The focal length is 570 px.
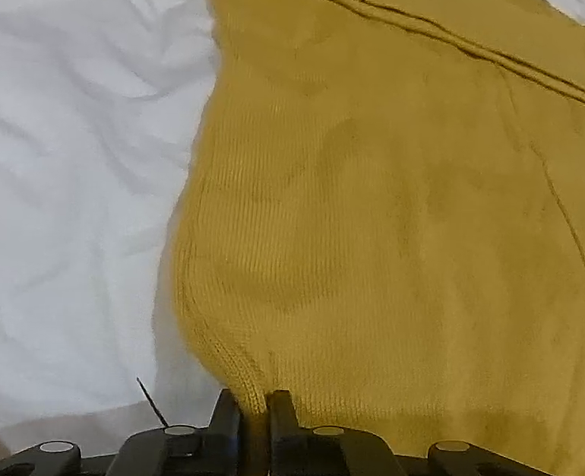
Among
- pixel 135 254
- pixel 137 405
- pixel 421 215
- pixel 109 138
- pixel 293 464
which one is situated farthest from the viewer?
pixel 421 215

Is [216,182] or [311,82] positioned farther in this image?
[311,82]

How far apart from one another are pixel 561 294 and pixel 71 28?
9.47 inches

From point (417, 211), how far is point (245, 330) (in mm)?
100

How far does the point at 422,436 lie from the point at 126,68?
0.562 feet

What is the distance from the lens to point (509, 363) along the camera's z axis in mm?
197

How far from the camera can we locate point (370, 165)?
229 mm

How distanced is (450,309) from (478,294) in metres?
0.019

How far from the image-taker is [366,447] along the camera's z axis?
9.7cm

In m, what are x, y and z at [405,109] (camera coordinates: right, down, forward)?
(0.055, -0.062, 0.266)

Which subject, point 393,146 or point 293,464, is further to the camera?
point 393,146

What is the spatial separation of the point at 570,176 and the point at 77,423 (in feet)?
0.949

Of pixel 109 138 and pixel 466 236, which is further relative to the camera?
pixel 466 236

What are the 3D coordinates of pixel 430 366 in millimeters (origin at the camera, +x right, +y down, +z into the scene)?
(46, 42, 180)

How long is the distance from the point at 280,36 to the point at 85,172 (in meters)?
0.132

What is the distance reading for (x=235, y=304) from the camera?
0.160 m

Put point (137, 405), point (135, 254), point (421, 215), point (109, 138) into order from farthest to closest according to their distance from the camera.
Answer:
1. point (421, 215)
2. point (109, 138)
3. point (135, 254)
4. point (137, 405)

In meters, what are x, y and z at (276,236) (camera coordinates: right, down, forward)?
(-0.005, 0.000, 0.183)

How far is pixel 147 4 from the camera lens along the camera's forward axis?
240 millimetres

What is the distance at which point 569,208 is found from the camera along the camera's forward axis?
0.916 ft

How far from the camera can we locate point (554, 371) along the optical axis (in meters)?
0.204

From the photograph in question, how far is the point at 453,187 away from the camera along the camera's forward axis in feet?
0.804

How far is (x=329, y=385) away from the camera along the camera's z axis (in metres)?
0.158
